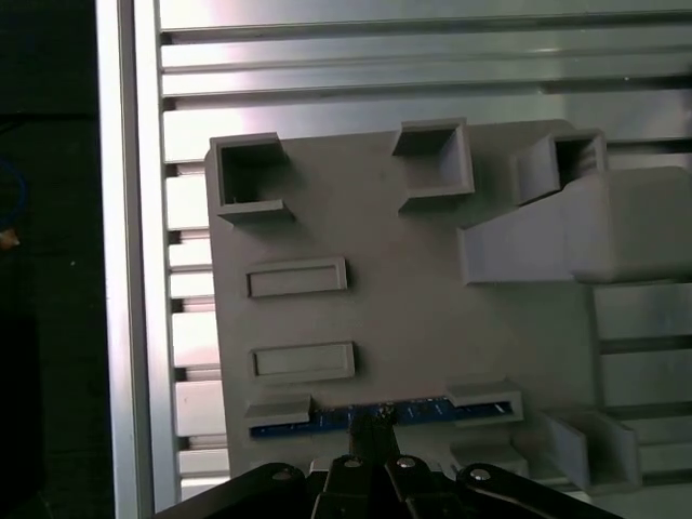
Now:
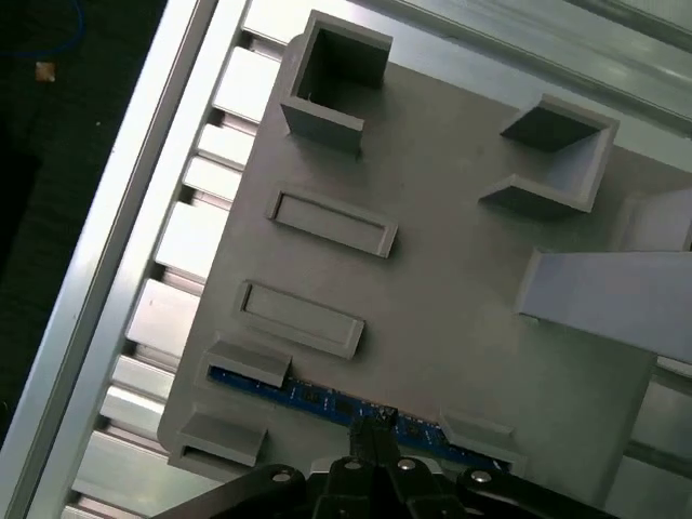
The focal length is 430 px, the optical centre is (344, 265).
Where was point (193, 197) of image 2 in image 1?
[182, 304]
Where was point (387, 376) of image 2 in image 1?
[390, 376]
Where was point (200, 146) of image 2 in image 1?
[171, 264]
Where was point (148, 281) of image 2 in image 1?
[176, 384]
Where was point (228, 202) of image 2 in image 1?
[211, 297]
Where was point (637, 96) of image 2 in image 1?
[483, 80]
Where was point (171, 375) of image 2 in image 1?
[225, 450]
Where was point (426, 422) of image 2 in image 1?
[435, 398]
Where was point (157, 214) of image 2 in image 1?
[161, 330]
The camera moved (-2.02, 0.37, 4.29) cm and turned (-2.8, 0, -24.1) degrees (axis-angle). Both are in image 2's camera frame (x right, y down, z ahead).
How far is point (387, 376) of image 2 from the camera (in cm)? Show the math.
In image 1: (390, 376)
Lens distortion: small
With the camera's turn undone = (390, 376) rotated by (2.8, 0, 24.1) degrees = (345, 363)
Disparity in x = 345 − 387 = -42 px
Pixels from centre = 345 − 344 = 1 px
Depth = (focal length × move right − pixels from centre × move ahead) ÷ disparity = (430 × (-2.02) − 1 × 4.29) ÷ (-42) = (-868.6 − 4.29) ÷ (-42) = -872.89 ÷ (-42) = 20.8 cm
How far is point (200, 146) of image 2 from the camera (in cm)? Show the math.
In image 1: (171, 264)
Lens distortion: small
With the camera's turn undone = (171, 264) rotated by (2.8, 0, 24.1) degrees = (190, 173)
Disparity in y = 173 − 146 = 27 px
Pixels from centre = 173 − 265 = -92 px
Depth = (focal length × move down − pixels from centre × move ahead) ÷ disparity = (430 × 0.37 − (-92) × 4.29) ÷ 27 = (159.1 − (-394.68)) ÷ 27 = 553.78 ÷ 27 = 20.5 cm
